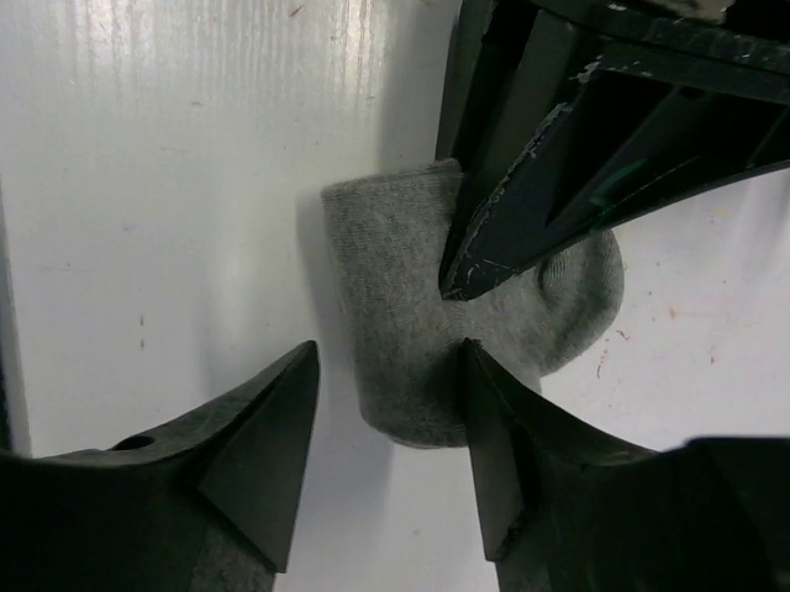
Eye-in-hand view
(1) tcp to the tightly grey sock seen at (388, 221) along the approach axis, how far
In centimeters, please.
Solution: About 2.3 cm.
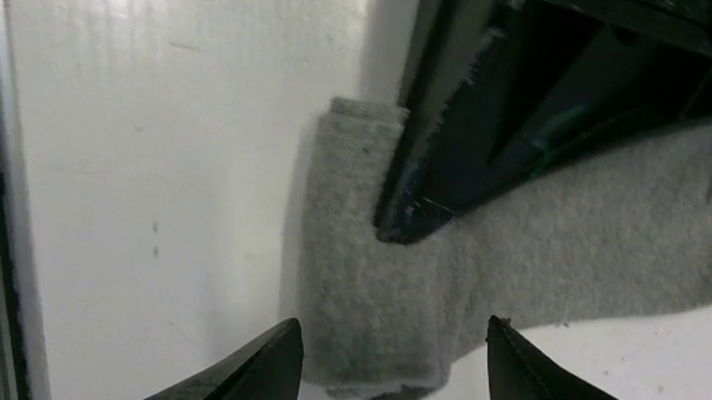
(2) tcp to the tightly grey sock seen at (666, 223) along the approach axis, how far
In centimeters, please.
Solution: About 6.7 cm.
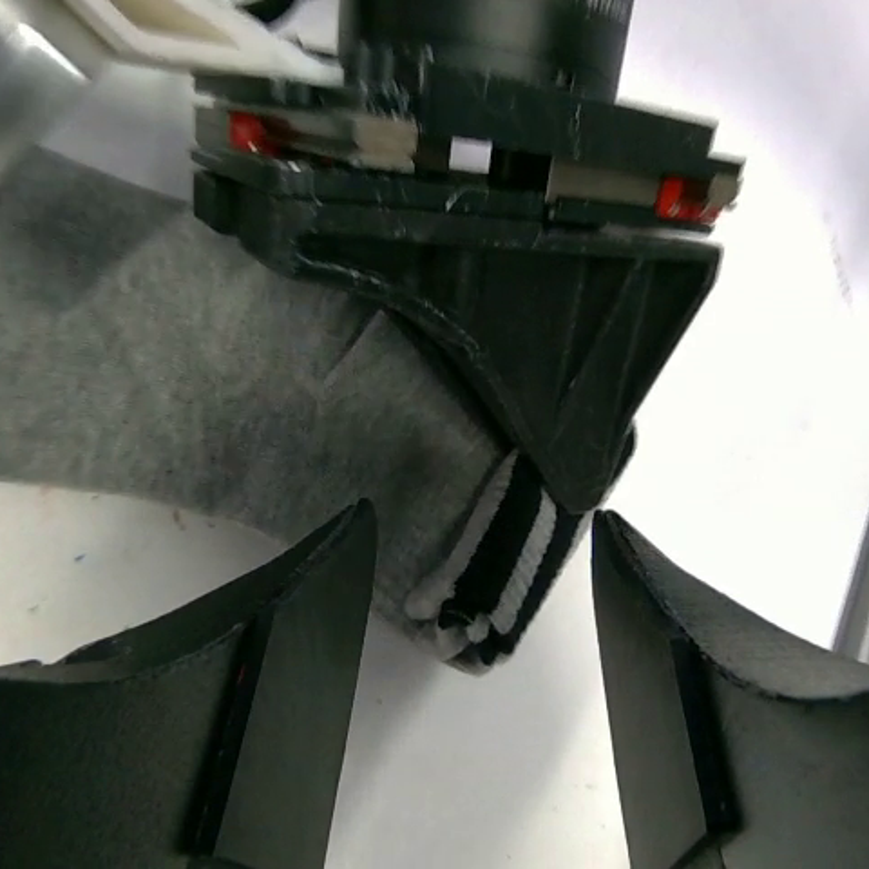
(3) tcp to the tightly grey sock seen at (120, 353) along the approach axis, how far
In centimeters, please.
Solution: About 3.8 cm.
